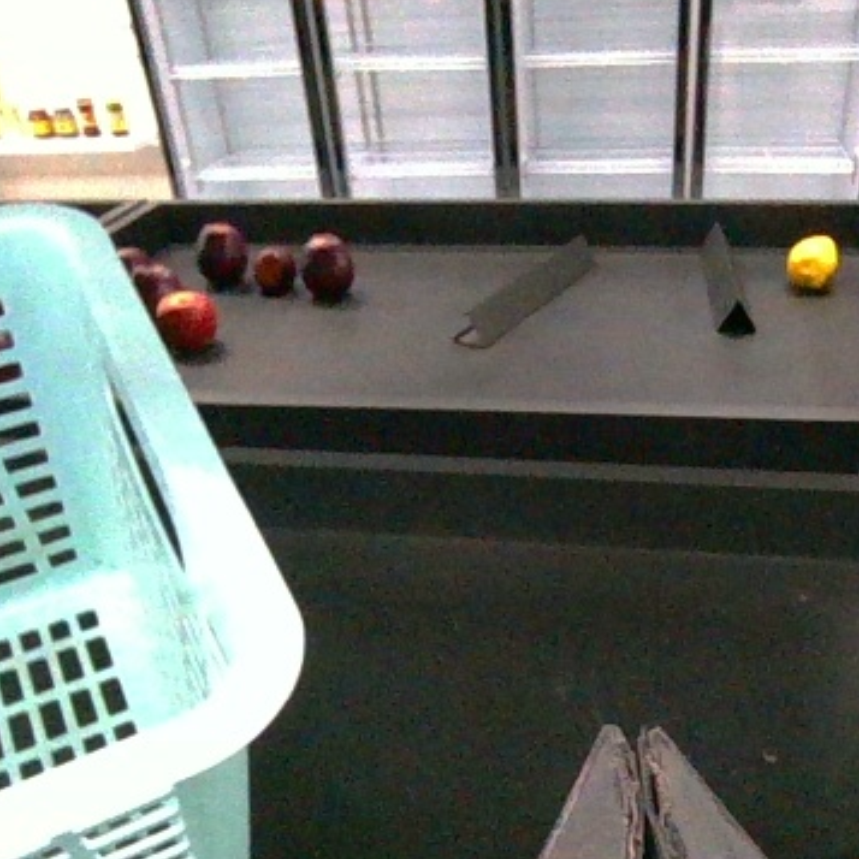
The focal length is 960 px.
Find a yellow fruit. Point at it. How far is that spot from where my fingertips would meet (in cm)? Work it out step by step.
Where the fingertips would meet: at (628, 763), depth ≈ 10.0 cm
Yellow fruit: at (814, 263), depth ≈ 128.0 cm
Ahead = object depth − fingertip depth = 128.0 − 10.0 = 118.0 cm
Right of the fingertips ≈ 34.1 cm
Down from the fingertips ≈ -40.4 cm
Straight-line distance = √(ahead² + right² + down²) = √(118.0² + 34.1² + (-40.4)²) = 129.3 cm
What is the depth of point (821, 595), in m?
0.765
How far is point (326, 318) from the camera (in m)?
1.273
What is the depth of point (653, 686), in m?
0.685
